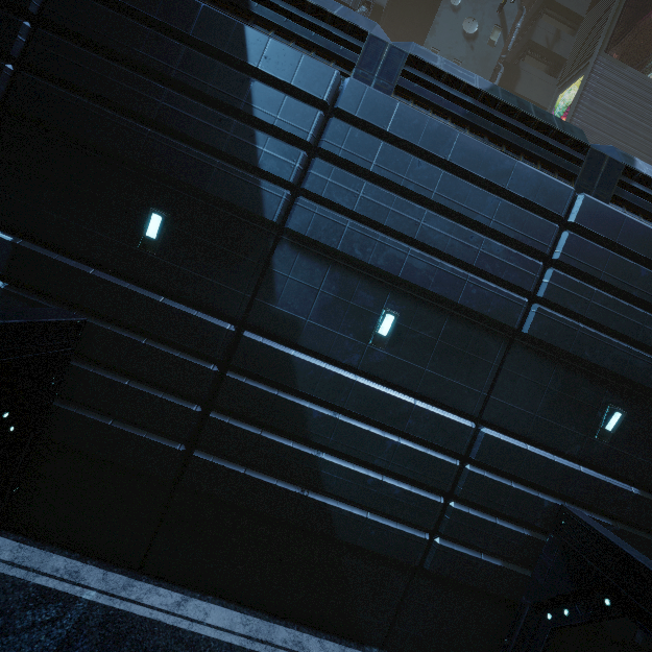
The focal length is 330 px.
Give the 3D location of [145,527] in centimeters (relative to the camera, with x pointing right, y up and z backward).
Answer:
(-401, -447, -746)

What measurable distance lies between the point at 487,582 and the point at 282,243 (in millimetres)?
9324

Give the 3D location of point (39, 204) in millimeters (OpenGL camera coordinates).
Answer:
(-5982, 2525, -7003)

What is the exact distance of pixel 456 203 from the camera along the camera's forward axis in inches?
295

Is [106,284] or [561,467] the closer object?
[106,284]

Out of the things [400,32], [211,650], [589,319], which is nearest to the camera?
[211,650]

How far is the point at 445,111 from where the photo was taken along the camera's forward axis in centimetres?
789

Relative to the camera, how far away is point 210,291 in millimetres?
7355

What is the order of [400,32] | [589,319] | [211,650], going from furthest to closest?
[400,32] → [589,319] → [211,650]

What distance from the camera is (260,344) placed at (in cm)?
728

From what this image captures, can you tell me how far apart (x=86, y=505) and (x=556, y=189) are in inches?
501

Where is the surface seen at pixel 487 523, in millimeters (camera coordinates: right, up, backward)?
(3828, -4666, -7881)

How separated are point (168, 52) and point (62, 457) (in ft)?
28.9

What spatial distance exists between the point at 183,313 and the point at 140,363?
1385 millimetres

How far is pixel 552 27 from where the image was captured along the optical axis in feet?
71.9

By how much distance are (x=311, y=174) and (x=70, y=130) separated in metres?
4.93

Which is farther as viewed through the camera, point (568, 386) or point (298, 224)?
point (568, 386)

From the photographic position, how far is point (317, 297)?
24.8ft

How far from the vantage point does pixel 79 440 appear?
7.06 metres

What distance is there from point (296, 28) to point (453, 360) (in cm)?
834

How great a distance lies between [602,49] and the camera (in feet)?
62.8

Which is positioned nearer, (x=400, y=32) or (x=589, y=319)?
(x=589, y=319)

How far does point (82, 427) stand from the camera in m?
7.06
